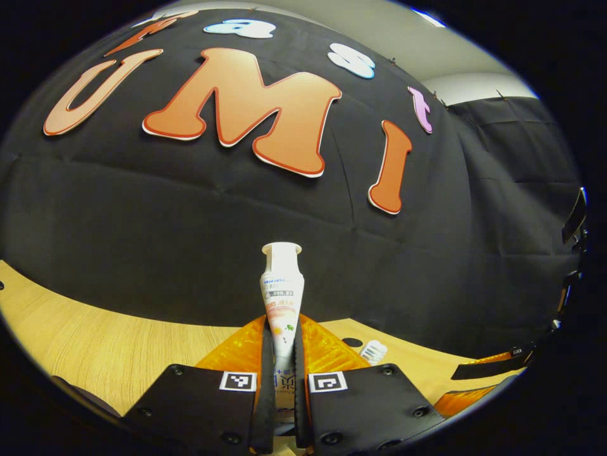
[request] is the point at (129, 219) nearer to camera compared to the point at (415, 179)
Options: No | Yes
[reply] Yes
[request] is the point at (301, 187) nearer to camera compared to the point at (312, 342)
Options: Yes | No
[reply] No
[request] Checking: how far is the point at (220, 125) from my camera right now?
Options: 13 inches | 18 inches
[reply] 13 inches
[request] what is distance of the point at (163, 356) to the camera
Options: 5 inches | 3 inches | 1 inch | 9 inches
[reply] 9 inches
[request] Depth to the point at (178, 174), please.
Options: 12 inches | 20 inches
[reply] 12 inches
